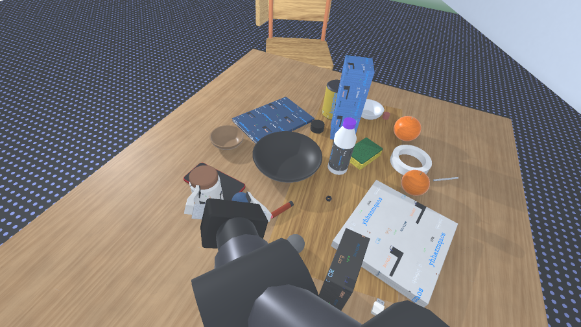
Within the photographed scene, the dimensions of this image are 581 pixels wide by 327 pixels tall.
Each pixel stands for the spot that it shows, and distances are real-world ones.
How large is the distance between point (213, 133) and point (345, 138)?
1.245ft

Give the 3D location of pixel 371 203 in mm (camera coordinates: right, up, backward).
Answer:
(192, -95, -675)

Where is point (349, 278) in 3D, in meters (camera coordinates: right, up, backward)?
(0.080, -0.158, -0.389)

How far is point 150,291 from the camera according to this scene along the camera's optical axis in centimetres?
53.3

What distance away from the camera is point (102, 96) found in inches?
86.40

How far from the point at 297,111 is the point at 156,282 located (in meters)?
0.62

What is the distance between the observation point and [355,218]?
0.64m

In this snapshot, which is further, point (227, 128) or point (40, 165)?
point (40, 165)

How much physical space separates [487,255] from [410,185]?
217 mm

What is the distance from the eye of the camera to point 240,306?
0.25 m

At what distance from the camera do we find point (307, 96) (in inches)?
40.08

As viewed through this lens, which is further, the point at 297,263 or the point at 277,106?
the point at 277,106

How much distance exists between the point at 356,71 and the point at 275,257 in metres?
0.55

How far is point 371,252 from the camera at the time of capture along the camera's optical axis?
1.928 ft

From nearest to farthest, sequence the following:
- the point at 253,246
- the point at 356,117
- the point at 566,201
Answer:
the point at 253,246 < the point at 356,117 < the point at 566,201

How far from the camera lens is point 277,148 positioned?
2.647 feet

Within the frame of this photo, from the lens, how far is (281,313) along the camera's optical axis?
233mm
